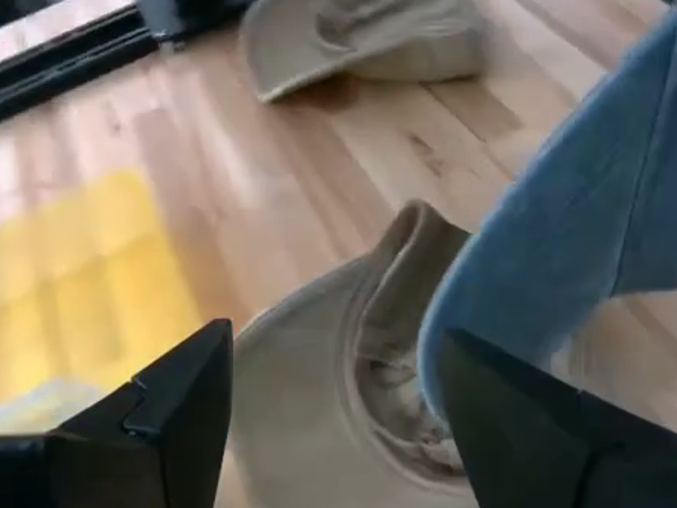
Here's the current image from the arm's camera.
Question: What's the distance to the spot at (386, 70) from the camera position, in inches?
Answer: Approx. 18 in

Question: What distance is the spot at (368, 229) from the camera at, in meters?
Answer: Approx. 0.39 m

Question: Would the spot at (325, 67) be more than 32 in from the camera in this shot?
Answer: Nope

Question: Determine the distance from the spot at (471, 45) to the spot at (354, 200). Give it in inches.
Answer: Approx. 7 in

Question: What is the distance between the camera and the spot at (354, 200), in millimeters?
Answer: Approx. 401 mm

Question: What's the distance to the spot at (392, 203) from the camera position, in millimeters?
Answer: Approx. 396 mm

